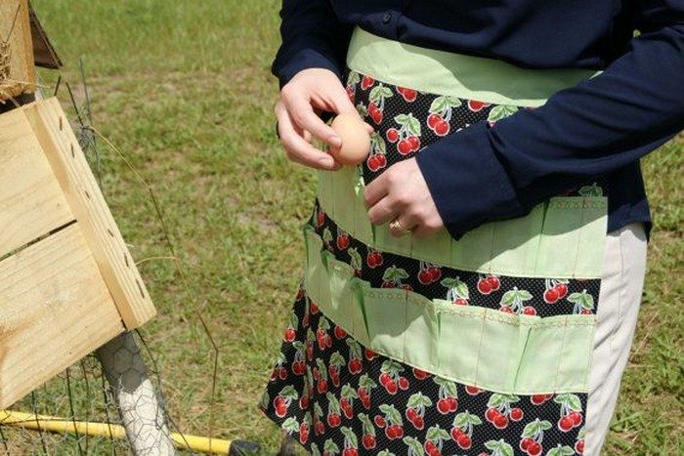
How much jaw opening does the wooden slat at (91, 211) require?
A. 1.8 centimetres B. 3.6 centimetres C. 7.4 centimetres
B. 3.6 centimetres
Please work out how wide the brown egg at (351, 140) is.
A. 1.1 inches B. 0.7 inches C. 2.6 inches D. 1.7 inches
D. 1.7 inches
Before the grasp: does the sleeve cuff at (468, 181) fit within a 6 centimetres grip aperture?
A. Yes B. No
B. No
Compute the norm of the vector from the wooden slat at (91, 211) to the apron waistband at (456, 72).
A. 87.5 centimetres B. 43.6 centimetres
B. 43.6 centimetres
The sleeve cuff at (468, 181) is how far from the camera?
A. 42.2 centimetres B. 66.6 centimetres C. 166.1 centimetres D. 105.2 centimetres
C. 166.1 centimetres
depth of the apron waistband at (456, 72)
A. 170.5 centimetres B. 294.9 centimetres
A. 170.5 centimetres
